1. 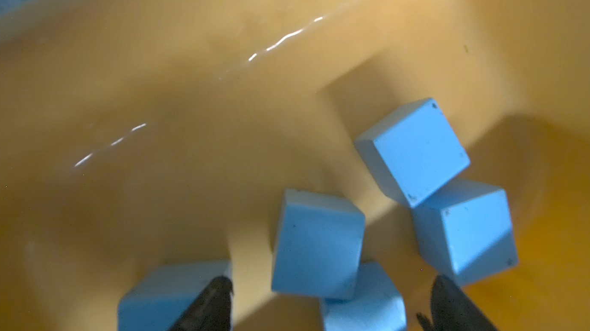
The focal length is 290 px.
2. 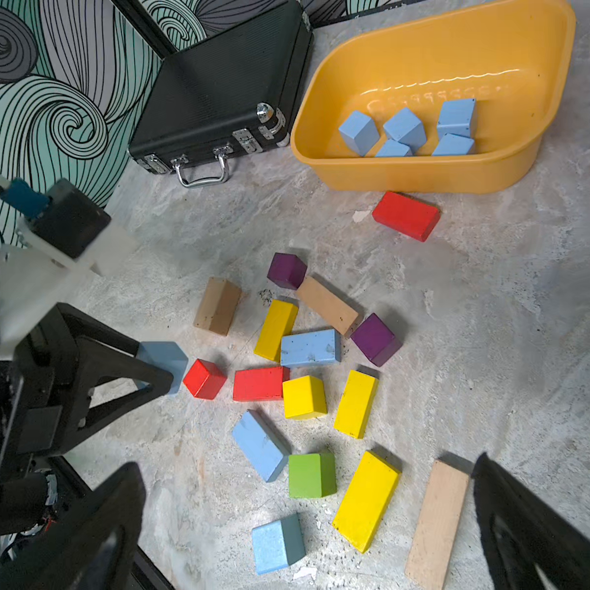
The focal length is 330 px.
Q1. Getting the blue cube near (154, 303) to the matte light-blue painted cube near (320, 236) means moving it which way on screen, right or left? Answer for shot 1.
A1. right

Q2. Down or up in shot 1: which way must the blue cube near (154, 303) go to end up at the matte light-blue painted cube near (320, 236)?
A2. up

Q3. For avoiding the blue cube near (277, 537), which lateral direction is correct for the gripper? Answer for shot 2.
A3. right

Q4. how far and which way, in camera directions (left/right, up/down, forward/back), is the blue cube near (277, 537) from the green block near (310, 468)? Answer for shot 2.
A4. left by 2.6 centimetres; down by 4.9 centimetres; back by 0.6 centimetres

